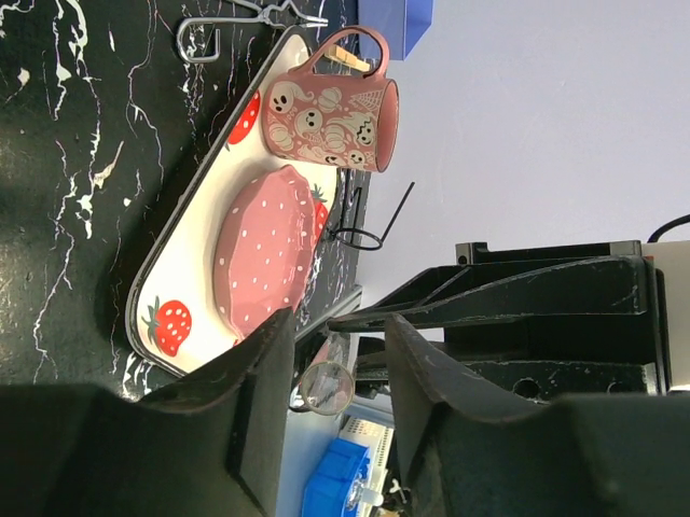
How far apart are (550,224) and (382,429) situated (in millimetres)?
624

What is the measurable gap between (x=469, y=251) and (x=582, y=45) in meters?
0.764

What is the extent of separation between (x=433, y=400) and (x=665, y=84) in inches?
36.72

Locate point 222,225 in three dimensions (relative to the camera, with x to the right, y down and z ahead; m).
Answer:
(-0.112, -0.033, 0.381)

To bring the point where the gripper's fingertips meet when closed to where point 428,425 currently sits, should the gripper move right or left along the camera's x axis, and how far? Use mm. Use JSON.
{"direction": "right", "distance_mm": 17}

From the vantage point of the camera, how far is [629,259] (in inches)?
6.05

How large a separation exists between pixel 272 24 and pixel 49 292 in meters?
0.305

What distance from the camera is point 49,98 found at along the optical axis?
0.706 feet

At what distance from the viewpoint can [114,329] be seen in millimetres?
288

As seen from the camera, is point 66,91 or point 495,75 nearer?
point 66,91

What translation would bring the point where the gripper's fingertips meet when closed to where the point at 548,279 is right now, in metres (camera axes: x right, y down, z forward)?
(0.082, -0.013, 0.017)

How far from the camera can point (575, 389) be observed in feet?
0.534

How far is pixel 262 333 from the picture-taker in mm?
112

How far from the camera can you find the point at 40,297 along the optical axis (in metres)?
0.232

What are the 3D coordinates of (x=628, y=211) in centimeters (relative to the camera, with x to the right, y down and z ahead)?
(53.4, -9.7, 78.9)

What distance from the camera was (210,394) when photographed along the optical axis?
71mm

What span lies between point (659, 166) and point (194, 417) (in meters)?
0.949

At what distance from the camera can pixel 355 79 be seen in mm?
387

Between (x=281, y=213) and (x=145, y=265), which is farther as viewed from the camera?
(x=281, y=213)

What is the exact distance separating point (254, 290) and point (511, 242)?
1.973 ft

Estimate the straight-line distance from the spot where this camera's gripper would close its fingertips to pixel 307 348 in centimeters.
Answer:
52.7

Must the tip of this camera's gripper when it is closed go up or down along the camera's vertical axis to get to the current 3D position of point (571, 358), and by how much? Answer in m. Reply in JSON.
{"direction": "down", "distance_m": 0.020}

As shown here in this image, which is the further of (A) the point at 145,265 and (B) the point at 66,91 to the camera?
(A) the point at 145,265

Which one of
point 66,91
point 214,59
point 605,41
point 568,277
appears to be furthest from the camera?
point 605,41

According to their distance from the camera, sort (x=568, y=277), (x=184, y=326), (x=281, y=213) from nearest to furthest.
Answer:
1. (x=568, y=277)
2. (x=184, y=326)
3. (x=281, y=213)

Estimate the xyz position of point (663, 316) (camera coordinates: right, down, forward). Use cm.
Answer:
(12.3, 2.1, 16.1)

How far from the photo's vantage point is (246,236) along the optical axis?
406 millimetres
